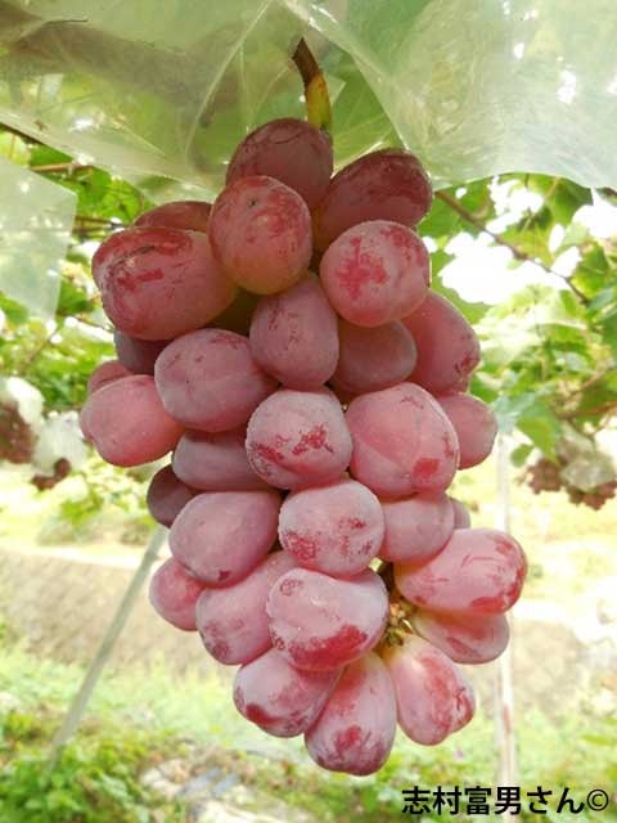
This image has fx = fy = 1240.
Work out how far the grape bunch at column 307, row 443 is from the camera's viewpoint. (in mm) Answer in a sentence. The camera sees the grape bunch at column 307, row 443 at a depth of 338 millimetres.
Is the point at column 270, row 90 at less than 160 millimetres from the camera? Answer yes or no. No.
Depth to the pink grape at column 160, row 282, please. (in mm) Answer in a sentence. In camera coordinates, the pink grape at column 160, row 282 has a depth of 342 millimetres.
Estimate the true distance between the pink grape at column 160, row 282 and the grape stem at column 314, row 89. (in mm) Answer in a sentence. From the pink grape at column 160, row 282 to the grape stem at column 314, row 89 it is 82 millimetres.
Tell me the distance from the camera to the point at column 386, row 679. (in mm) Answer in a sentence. The distance from the camera to the point at column 386, row 679 is 369 millimetres.
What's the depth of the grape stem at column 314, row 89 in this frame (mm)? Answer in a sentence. The estimated depth of the grape stem at column 314, row 89 from the camera is 374 millimetres.
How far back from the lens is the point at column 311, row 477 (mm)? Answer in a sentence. The point at column 311, row 477 sits 343 millimetres from the camera.
